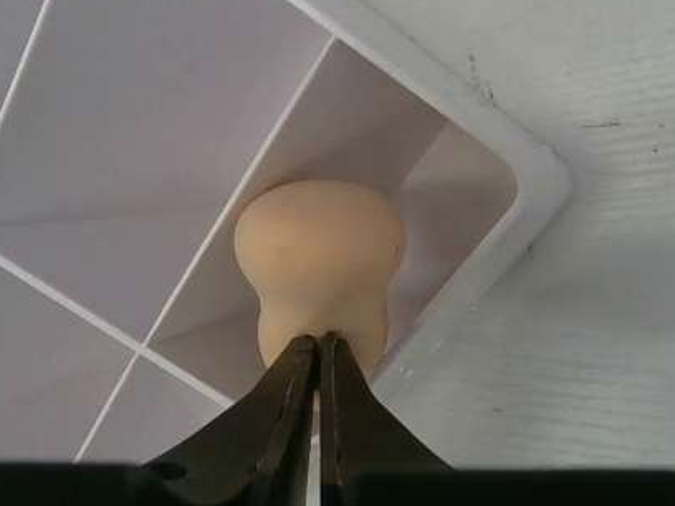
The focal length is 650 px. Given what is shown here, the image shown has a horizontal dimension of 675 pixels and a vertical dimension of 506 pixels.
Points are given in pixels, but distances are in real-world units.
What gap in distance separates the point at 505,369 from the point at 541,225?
5.1cm

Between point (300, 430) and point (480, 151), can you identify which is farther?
point (480, 151)

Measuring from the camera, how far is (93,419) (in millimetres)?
257

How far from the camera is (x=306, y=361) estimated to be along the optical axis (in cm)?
12.6

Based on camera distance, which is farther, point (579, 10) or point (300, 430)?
point (579, 10)

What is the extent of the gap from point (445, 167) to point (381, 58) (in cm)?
8.9

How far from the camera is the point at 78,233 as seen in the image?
188mm

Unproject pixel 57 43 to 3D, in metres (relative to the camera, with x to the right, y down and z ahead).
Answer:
(-0.063, -0.047, 0.147)

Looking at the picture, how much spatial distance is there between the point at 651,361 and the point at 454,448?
0.245ft

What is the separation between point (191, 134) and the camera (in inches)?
8.12

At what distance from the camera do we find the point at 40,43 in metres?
0.144

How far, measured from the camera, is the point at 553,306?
0.205 m

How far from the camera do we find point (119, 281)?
0.183 metres

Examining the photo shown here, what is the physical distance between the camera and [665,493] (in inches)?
1.31

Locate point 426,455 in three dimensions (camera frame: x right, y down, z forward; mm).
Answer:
(11, 26, 82)

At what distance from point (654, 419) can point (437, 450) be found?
0.075 metres

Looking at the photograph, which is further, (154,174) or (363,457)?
(154,174)

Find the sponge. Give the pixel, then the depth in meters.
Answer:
(320, 260), 0.141 meters
